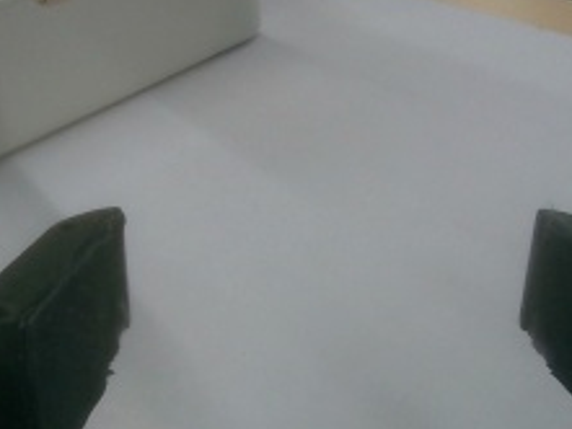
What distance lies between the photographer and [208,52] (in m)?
0.41

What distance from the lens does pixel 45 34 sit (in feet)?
1.10

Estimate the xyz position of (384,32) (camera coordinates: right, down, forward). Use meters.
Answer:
(0.073, -0.137, 0.419)

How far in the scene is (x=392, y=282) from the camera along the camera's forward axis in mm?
249

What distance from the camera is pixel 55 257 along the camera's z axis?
7.5cm

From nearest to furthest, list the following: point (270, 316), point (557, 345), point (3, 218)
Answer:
point (557, 345)
point (270, 316)
point (3, 218)

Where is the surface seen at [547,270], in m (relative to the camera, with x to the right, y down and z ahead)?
(0.043, 0.009, 0.093)

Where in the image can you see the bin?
[40, 42]

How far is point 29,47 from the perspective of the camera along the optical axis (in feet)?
1.09

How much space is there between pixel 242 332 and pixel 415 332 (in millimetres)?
72

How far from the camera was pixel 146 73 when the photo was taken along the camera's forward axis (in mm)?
390

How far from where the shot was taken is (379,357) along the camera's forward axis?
224mm

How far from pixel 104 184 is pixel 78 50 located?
0.09m

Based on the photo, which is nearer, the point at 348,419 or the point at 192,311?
the point at 348,419

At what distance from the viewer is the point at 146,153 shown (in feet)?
1.12

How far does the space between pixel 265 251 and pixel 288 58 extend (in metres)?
0.19

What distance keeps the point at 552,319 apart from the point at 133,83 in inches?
13.71

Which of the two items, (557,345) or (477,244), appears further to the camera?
(477,244)
